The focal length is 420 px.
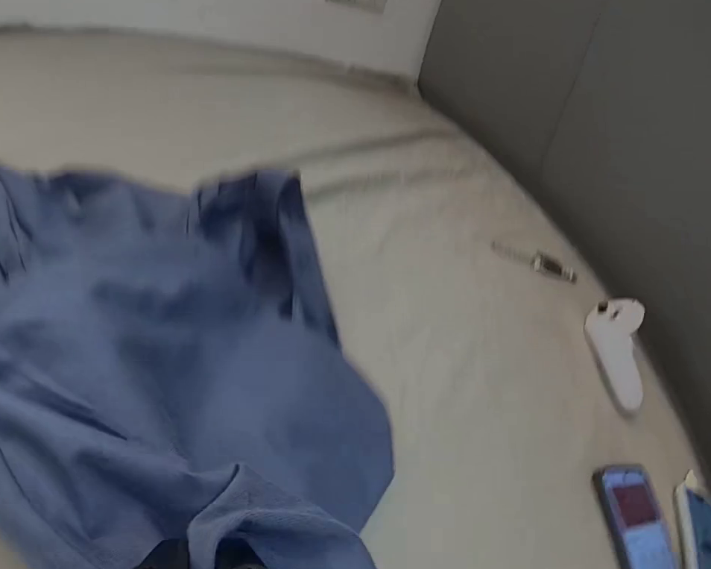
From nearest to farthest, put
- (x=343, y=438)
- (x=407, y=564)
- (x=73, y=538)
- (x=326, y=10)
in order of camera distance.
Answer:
1. (x=73, y=538)
2. (x=407, y=564)
3. (x=343, y=438)
4. (x=326, y=10)

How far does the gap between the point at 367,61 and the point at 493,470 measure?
4.346 ft

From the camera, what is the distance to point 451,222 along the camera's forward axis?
1.565ft

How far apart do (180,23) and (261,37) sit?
24.8 centimetres

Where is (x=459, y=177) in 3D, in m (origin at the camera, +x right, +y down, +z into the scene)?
(0.163, -0.163, 0.639)

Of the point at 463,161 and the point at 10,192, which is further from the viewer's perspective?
the point at 463,161

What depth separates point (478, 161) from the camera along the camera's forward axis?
0.78 meters

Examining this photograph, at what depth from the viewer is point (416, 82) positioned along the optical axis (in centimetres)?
131.2

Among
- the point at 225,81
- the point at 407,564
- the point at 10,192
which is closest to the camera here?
the point at 407,564

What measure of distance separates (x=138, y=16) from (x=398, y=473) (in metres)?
1.41

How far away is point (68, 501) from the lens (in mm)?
108

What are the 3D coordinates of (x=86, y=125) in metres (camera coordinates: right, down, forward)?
(-0.287, -0.198, 0.398)

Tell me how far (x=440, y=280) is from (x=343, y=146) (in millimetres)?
274

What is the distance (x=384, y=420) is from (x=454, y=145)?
0.71 m

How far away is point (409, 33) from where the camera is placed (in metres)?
1.23

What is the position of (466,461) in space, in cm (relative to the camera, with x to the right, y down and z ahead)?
(6.8, 9.5, 22.5)

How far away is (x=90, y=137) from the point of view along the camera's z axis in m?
0.38

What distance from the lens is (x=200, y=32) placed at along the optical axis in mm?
1120

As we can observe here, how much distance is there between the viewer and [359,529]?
168 mm

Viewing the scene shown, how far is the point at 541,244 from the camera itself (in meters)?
0.56

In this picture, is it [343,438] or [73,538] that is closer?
[73,538]

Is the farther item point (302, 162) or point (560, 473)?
point (302, 162)

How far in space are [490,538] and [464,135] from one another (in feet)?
2.95
